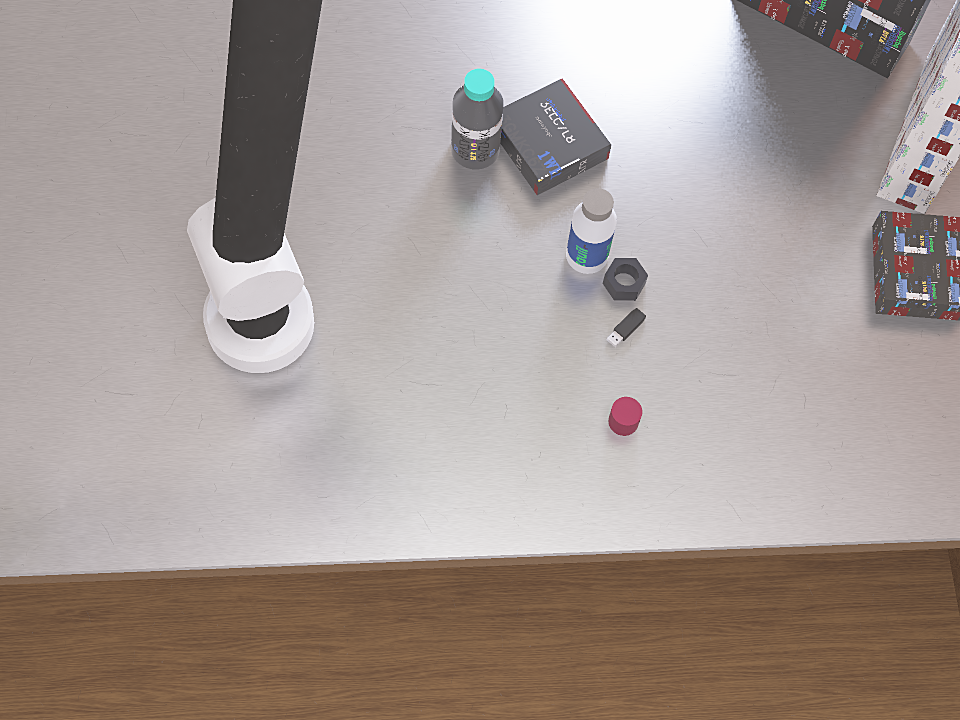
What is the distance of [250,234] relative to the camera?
129.7 centimetres

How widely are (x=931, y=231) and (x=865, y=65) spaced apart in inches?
9.08

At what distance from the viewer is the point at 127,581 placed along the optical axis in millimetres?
2354

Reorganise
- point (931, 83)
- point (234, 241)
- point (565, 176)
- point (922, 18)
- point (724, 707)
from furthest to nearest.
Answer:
point (724, 707)
point (922, 18)
point (565, 176)
point (931, 83)
point (234, 241)

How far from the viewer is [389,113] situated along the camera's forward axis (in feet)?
5.350

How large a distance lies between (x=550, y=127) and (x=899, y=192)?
37.2 centimetres

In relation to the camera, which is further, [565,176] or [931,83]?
[565,176]

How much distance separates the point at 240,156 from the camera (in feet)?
3.951

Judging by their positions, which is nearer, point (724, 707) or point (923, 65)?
point (923, 65)

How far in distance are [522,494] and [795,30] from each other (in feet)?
2.074

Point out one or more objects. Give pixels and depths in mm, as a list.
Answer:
- nut (629,269): 1551 mm

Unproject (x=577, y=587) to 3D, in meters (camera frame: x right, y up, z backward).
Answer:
(0.153, -0.357, -2.376)

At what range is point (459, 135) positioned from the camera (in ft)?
5.114

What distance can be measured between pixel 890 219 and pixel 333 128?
59.1 centimetres

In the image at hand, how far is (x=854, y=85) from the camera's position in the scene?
1.667 metres

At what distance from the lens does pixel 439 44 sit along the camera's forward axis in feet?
5.478

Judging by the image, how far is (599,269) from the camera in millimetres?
1559

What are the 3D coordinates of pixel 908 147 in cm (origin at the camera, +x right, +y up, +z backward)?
(42.9, 21.3, -151.8)
